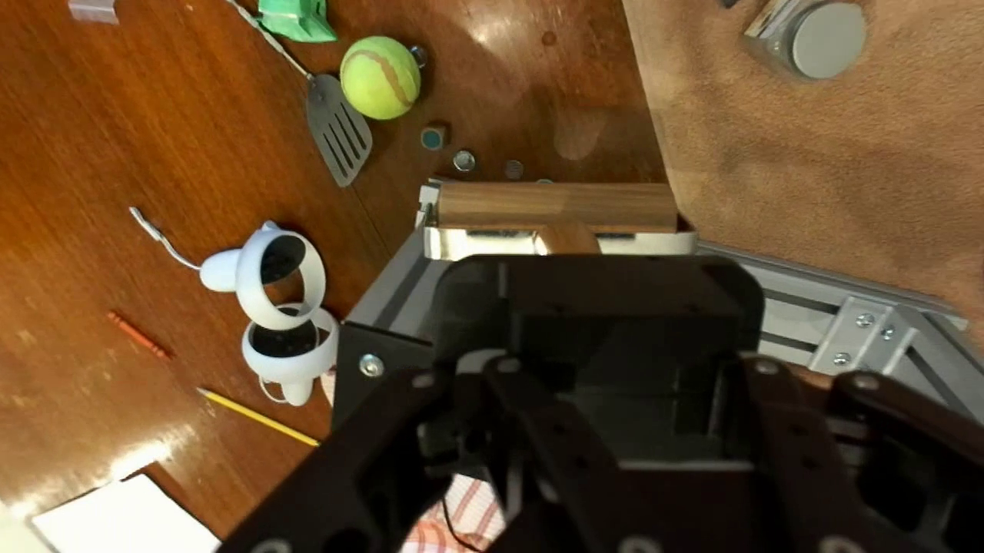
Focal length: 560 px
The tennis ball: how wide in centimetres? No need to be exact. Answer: Roughly 6 centimetres.
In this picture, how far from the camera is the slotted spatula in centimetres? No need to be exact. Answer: Roughly 50 centimetres.
